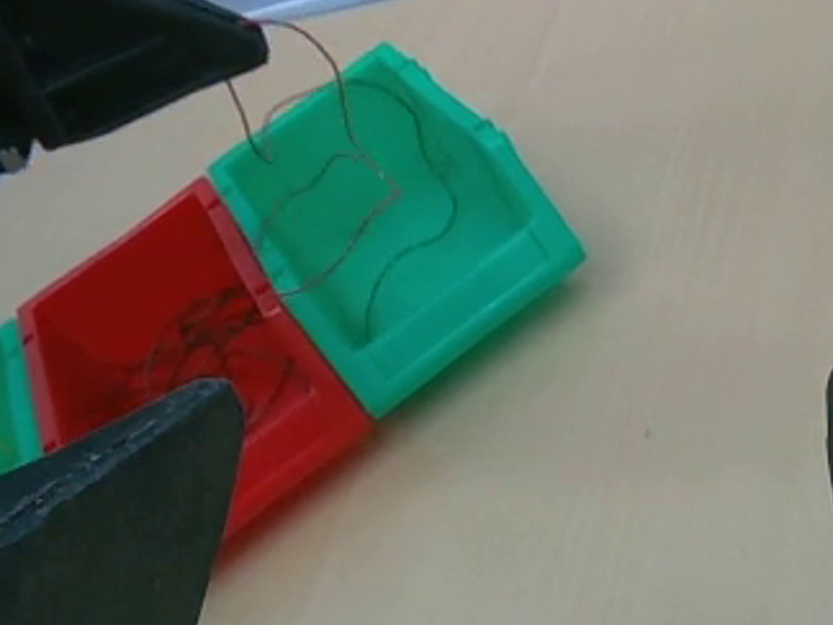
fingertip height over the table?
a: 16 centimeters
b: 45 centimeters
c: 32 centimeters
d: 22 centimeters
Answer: d
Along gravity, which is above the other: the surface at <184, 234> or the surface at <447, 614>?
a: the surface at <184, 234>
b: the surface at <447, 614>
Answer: a
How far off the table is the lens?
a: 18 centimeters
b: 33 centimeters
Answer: b
